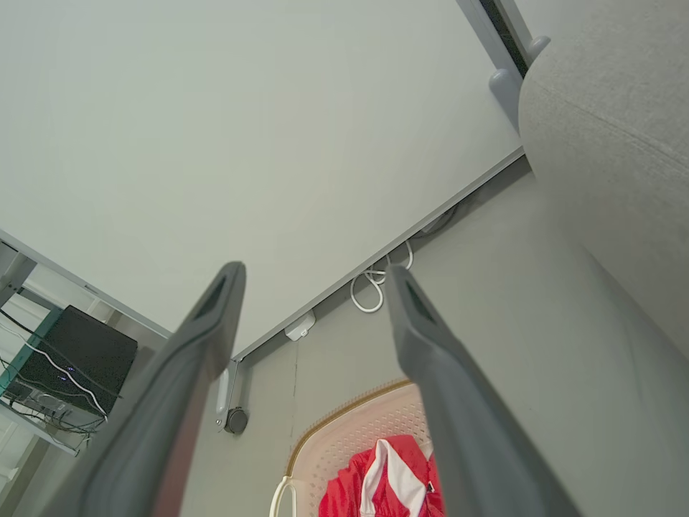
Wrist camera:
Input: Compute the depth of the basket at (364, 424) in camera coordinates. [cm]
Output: Estimated at 53.2 centimeters.
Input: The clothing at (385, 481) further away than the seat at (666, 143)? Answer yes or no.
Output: Yes.
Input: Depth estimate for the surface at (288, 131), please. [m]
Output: 0.658 meters or so.
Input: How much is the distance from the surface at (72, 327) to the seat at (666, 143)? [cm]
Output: ~234.1 centimeters
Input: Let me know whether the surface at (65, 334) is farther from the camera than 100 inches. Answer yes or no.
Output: No.
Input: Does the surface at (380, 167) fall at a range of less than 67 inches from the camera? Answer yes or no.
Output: Yes.
